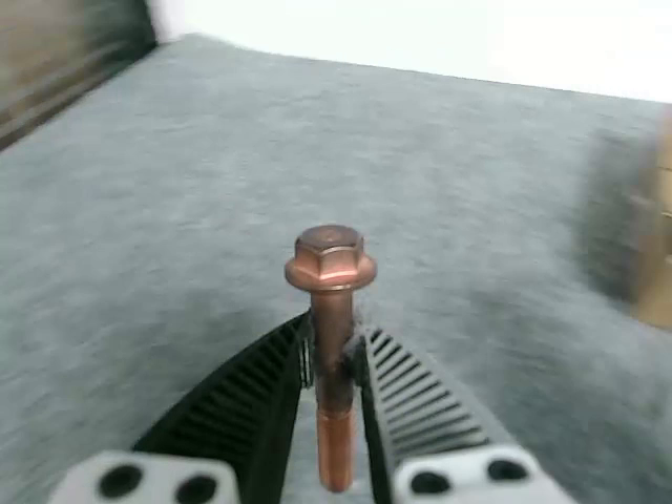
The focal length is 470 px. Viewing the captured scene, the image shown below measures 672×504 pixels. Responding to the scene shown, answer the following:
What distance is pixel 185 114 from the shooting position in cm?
44.4

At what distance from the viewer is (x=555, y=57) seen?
415 millimetres

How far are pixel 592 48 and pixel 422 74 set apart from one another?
14.6 cm

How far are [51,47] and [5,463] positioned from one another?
42.1 cm

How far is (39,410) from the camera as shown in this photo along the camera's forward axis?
0.839ft

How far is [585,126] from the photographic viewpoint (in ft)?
1.26

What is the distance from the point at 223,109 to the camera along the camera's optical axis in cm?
44.6

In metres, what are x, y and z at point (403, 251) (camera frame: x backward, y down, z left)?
(-0.307, -0.001, -0.044)

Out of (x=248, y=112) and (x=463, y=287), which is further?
(x=248, y=112)

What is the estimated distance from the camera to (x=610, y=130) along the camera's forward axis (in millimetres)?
379

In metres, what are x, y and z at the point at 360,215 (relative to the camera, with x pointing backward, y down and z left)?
(-0.334, -0.026, -0.017)

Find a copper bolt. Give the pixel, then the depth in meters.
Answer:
(333,305), 0.109 meters

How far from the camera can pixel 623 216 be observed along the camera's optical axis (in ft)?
1.03

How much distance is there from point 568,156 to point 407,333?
20.3 centimetres

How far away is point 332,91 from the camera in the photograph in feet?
1.48

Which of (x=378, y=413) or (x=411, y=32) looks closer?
(x=378, y=413)

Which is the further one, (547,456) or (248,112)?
(248,112)

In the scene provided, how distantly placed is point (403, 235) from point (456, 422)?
232 mm
